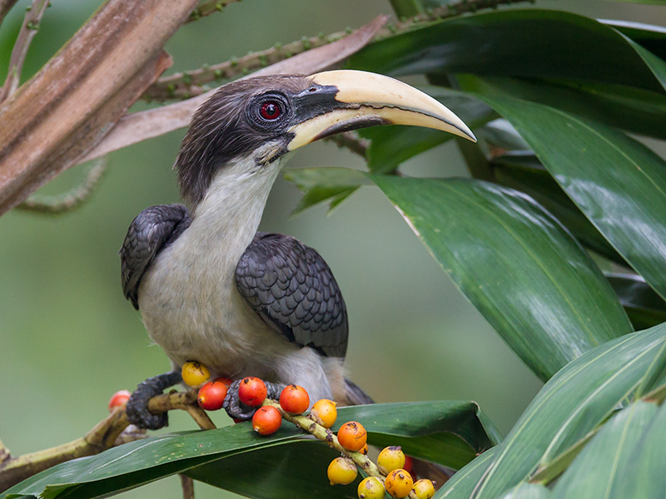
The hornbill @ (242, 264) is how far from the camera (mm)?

482 mm

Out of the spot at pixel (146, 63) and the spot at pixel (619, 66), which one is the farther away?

The spot at pixel (619, 66)

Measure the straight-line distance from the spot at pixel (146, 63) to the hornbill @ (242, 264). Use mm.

135 mm

